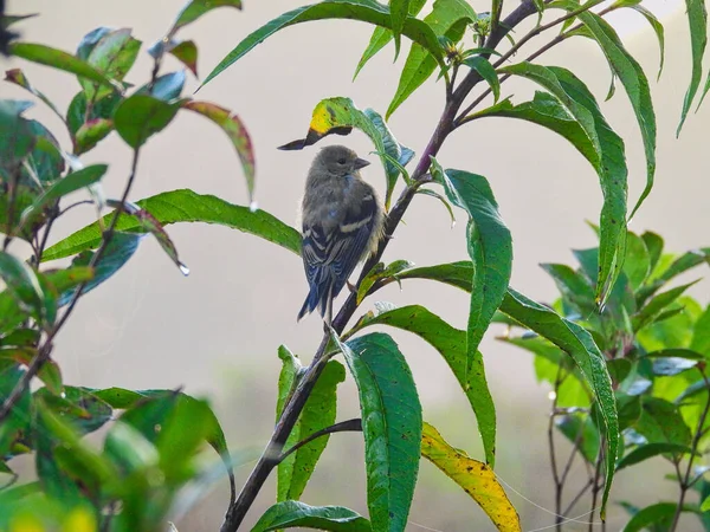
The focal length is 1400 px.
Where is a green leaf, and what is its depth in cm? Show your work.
Location: (185, 213)
Edge pixels: (45, 251), (291, 227)
Size in pixels = √((291 − 45)² + (251 − 227)²) = 247 px
Real size ≈ 16.2 cm
Distance = focal length × real size / size in pixels = 1400 × 16.2 / 247 = 91.8 cm
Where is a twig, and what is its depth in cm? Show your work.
Location: (322, 433)
Edge pixels: (276, 459), (361, 420)
Size in pixels = √((361 − 276)² + (459 − 420)²) = 94 px
Real size ≈ 6.0 cm
Distance = focal length × real size / size in pixels = 1400 × 6.0 / 94 = 89.4 cm
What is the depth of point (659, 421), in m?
1.251
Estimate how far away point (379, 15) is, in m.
0.883
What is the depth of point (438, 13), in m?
0.959
